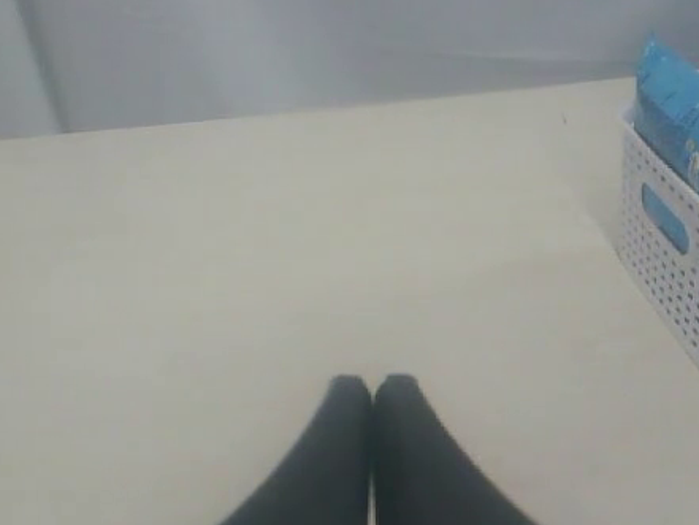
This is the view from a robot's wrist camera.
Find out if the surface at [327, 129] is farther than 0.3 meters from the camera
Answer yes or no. Yes
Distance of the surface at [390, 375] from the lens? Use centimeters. It's 38.9 centimeters away.
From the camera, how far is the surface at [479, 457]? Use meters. I'd estimate 0.342 meters.
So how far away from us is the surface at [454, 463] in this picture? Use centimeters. Roughly 8.8 centimeters from the viewpoint.
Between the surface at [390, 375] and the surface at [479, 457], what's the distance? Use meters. Approximately 0.066 meters.
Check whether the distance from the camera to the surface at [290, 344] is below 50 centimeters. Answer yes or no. Yes
